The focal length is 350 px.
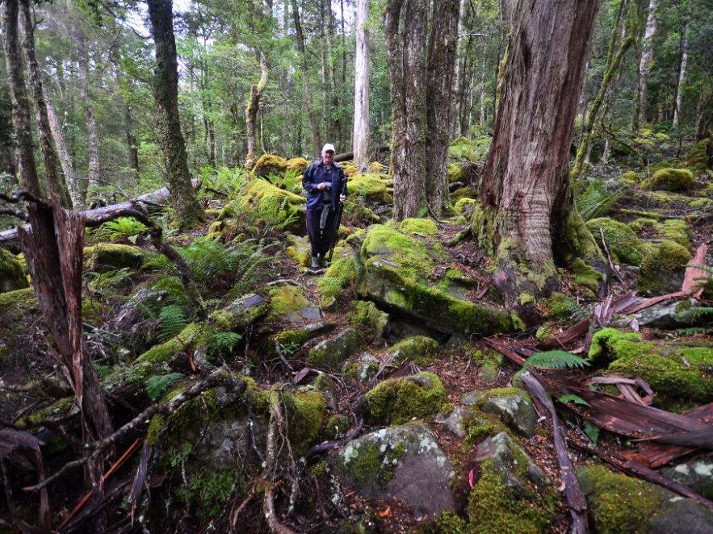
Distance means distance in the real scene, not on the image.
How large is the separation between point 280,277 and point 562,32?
15.7ft

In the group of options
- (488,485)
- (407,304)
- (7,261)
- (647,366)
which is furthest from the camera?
(7,261)

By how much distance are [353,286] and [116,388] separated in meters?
2.79

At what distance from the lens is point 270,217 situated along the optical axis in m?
7.57

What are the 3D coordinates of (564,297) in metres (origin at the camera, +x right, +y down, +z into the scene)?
(2.28, 0.33, 3.72)

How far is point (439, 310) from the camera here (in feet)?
12.4

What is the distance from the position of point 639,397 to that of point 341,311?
3041mm

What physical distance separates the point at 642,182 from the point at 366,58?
34.7 ft

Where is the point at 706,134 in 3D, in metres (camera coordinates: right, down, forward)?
(13.83, -5.23, 13.21)

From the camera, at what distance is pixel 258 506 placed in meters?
2.19

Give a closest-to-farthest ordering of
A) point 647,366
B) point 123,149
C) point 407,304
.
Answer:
point 647,366, point 407,304, point 123,149

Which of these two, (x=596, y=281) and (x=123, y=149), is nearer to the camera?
(x=596, y=281)

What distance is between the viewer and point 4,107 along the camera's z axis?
862 centimetres

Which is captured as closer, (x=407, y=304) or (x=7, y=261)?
(x=407, y=304)

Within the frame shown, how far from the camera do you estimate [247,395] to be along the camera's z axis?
2.72m

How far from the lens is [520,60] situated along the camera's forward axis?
404 centimetres

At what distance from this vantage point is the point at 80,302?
2034 millimetres

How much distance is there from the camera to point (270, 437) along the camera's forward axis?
2.26 metres

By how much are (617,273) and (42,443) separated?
18.9 feet

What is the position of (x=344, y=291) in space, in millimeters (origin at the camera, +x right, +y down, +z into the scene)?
(-157, 340, 4816)

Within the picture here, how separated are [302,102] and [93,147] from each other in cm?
1292

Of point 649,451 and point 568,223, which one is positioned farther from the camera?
point 568,223

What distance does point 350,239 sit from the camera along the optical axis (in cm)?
592
